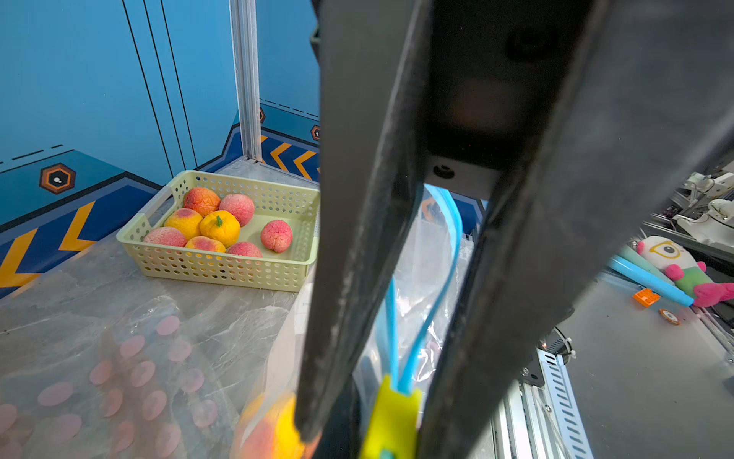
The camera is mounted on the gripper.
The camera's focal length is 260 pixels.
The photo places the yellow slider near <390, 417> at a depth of 6.3 centimeters.
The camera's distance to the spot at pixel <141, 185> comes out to 54.3 centimeters.
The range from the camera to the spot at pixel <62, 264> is 42.5 centimeters.
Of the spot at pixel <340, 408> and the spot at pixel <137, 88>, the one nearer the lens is the spot at pixel <340, 408>.
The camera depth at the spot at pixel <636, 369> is 48.6 centimeters.
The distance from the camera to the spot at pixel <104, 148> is 45.7 centimeters.
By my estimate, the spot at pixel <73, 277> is 40.8 centimeters from the camera.
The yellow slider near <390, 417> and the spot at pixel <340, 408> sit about 1.4 centimeters from each other.
